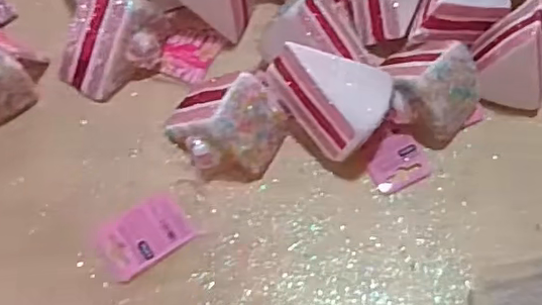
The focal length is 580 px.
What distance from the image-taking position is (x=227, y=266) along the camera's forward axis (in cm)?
43.0

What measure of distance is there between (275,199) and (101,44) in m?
0.187

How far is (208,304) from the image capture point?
0.418 m

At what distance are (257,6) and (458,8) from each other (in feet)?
0.629

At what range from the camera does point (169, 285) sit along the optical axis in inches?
16.64

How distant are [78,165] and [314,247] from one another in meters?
0.196

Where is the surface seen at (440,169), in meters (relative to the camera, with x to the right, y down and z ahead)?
(0.134, 0.013, 0.445)

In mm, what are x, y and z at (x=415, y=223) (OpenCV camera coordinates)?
(108, 53, 424)

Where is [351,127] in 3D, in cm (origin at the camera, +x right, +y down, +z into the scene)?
(5.7, -1.7, 40.1)

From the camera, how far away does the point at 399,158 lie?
0.447 m

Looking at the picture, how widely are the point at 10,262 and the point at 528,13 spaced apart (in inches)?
16.43

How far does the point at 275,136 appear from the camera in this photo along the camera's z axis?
442 millimetres

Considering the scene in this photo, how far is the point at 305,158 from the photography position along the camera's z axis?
17.98 inches

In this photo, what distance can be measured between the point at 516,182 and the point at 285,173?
18.1 cm

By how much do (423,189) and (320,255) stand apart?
9.3cm

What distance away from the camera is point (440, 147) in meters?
0.454

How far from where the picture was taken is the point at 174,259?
43.1 centimetres

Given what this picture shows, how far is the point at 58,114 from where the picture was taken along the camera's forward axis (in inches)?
19.68
